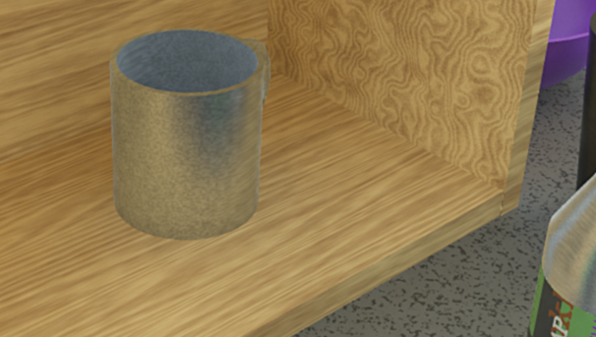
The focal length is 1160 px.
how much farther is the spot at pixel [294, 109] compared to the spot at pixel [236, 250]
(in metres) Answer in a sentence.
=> With the spot at pixel [236, 250] set to zero depth, the spot at pixel [294, 109] sits at 0.121 meters.
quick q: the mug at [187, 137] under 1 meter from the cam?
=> Yes.
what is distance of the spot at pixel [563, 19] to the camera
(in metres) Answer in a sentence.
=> Along the camera's viewing axis, the spot at pixel [563, 19] is 0.784 meters out.
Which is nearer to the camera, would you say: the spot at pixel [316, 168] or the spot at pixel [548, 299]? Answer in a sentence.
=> Of the spot at pixel [316, 168] and the spot at pixel [548, 299], the camera is closer to the spot at pixel [548, 299].
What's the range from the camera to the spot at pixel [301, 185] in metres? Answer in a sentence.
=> Relative to the camera, the spot at pixel [301, 185] sits at a depth of 0.603 meters.
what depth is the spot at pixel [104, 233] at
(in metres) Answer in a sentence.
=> From where the picture was taken, the spot at pixel [104, 233] is about 0.557 meters away.
